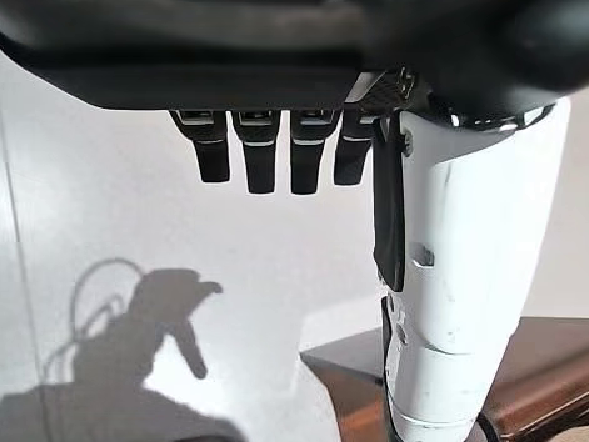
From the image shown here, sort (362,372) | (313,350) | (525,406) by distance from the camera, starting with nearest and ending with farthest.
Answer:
(525,406)
(362,372)
(313,350)

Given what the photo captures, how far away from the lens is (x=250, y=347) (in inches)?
25.11

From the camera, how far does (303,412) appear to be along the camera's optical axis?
2.058 feet

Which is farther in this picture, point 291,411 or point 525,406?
point 291,411

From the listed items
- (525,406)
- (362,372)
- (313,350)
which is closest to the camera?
(525,406)

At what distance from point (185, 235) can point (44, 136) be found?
0.916ft

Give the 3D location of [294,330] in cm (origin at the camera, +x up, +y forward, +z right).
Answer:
(-17.9, 66.9, 0.0)

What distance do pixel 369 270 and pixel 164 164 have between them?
412 mm

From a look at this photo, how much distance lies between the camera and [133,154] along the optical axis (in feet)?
2.255

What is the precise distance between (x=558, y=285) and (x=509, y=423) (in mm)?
659

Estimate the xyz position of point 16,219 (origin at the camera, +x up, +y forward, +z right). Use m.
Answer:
(0.003, 0.597, -0.414)

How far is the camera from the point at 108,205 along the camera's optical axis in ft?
2.115

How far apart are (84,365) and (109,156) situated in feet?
1.079

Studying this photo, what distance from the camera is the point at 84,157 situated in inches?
25.96

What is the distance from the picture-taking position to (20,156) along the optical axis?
630 mm

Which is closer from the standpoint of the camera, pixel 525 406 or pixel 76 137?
pixel 525 406

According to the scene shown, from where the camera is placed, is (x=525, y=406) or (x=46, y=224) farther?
(x=46, y=224)

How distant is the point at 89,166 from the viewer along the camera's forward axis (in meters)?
0.657

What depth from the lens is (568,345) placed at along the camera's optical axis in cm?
40.9

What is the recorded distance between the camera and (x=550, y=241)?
89.3 centimetres

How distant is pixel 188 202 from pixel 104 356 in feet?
0.873

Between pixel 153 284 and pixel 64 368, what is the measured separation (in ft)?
0.524

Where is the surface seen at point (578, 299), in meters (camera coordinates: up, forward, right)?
(-0.163, 0.861, 0.592)
